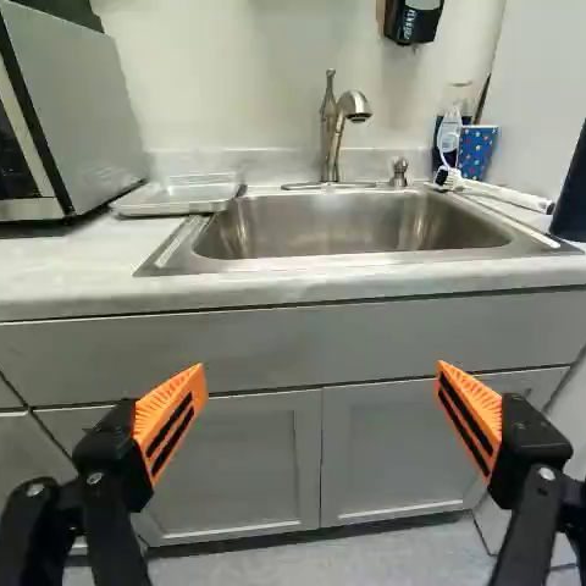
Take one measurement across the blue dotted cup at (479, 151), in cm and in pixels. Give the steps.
True size ~ 7.6 cm
Edge pixels: (459, 148), (490, 154)
Size in pixels = sqrt((490 - 459)**2 + (154 - 148)**2) = 32 px
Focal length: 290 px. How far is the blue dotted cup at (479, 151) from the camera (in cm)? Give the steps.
Distance from the camera = focal length * true size / size in pixels = 290 * 7.6 / 32 = 68.9 cm
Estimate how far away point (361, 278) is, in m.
0.377
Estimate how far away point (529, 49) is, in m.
0.602
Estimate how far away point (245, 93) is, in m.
0.750
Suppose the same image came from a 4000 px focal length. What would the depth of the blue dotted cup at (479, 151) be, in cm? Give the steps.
Distance from the camera = focal length * true size / size in pixels = 4000 * 7.6 / 32 = 950.0 cm
